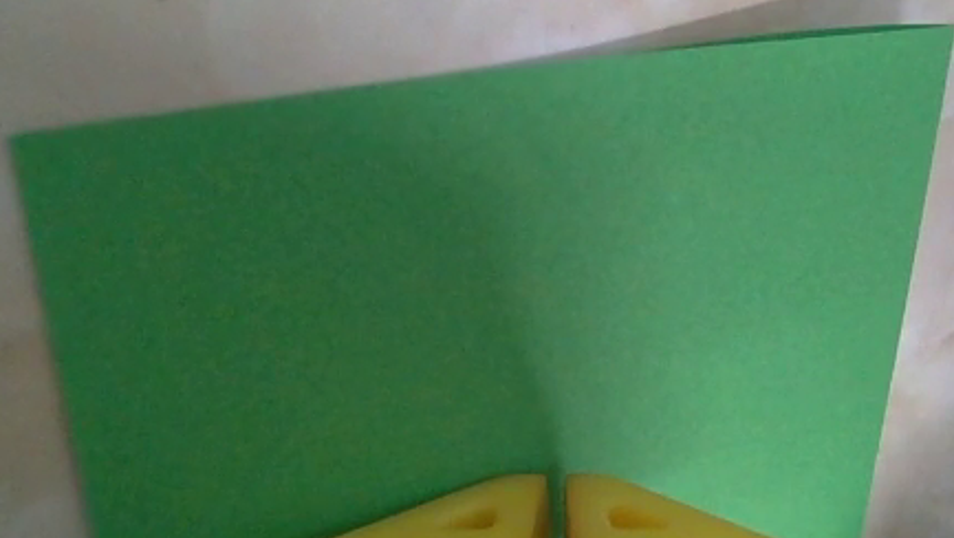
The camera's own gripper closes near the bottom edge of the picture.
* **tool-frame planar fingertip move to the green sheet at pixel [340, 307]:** 17 mm left, 33 mm up
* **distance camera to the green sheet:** 71 mm
